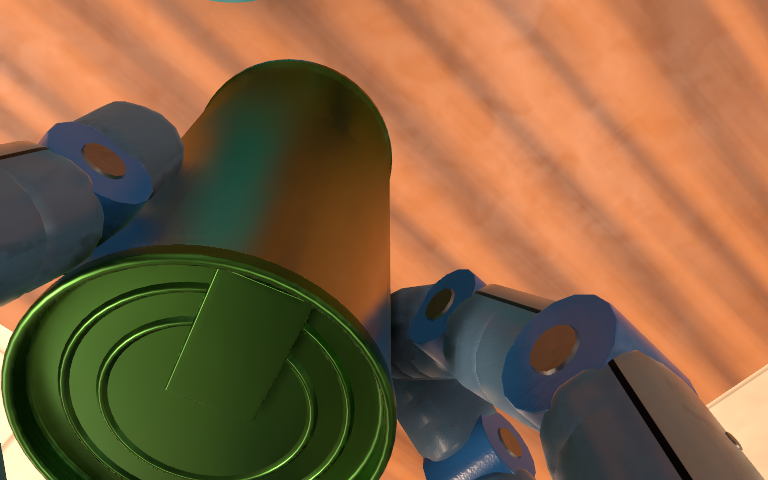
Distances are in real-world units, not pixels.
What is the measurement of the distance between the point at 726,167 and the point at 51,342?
1.475ft

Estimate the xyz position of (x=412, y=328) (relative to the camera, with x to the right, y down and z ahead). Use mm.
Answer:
(5, 16, 113)

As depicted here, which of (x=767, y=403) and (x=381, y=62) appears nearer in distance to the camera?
(x=381, y=62)

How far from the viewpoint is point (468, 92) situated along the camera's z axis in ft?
1.353

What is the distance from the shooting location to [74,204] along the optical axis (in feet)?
0.266

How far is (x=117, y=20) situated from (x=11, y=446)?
5.208 feet

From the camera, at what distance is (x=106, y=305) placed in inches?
3.49

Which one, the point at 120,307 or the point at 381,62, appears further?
the point at 381,62

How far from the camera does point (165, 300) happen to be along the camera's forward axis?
0.291ft

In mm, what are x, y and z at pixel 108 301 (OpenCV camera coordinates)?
(-38, 9, 89)

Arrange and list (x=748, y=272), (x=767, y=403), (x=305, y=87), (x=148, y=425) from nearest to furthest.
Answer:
(x=148, y=425) → (x=305, y=87) → (x=748, y=272) → (x=767, y=403)

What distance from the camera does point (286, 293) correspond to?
86mm

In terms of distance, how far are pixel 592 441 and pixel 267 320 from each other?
0.045m

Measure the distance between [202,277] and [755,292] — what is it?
50.0cm

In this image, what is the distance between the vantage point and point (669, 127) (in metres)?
0.424

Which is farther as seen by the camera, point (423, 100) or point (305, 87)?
point (423, 100)

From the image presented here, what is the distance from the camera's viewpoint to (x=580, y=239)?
461 millimetres

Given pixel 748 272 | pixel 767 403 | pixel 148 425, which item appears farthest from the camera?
pixel 767 403

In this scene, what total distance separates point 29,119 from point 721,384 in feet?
1.814

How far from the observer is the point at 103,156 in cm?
9.2

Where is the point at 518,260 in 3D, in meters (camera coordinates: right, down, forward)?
(0.098, 0.015, 0.469)

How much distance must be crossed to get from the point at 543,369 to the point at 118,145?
0.069 meters

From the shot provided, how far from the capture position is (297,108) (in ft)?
0.467
